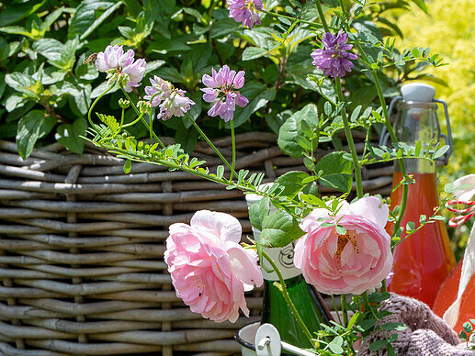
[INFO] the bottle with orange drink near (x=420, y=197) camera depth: 4.3 feet
